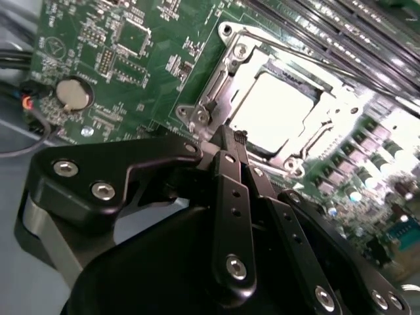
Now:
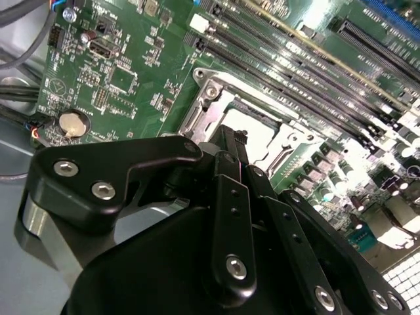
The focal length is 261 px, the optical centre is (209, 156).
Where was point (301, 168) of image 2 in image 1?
[339, 149]
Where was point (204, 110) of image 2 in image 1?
[231, 75]
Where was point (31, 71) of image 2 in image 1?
[22, 31]
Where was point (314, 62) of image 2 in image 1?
[367, 13]
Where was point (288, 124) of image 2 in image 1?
[330, 93]
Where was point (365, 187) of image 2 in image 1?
[412, 171]
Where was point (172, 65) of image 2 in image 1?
[193, 19]
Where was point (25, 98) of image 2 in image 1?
[17, 65]
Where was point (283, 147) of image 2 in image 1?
[322, 123]
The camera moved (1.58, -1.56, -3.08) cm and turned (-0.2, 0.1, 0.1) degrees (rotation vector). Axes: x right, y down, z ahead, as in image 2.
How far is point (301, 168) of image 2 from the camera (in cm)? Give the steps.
In image 1: (339, 149)
Lens distortion: small
Without the rotation = (339, 149) rotated by (0.2, -0.1, -0.1) degrees = (338, 148)
Shift in x = 338 - 301 = 37 px
Pixels from centre = 338 - 209 = 129 px
Depth = (focal length · move right - pixels from centre · move ahead) / shift = (261 · 1.58 - 129 · (-3.08)) / 37 = (412.38 - (-397.32)) / 37 = 809.7 / 37 = 21.9 cm
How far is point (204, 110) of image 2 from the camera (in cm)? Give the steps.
In image 1: (231, 75)
Lens distortion: small
Without the rotation = (231, 75) rotated by (0.2, -0.1, -0.1) degrees = (230, 74)
Shift in y = 74 - 110 = -36 px
Pixels from centre = 74 - 156 = -82 px
Depth = (focal length · move down - pixels from centre · move ahead) / shift = (261 · (-1.56) - (-82) · (-3.08)) / (-36) = (-407.16 - 252.56) / (-36) = -659.72 / (-36) = 18.3 cm
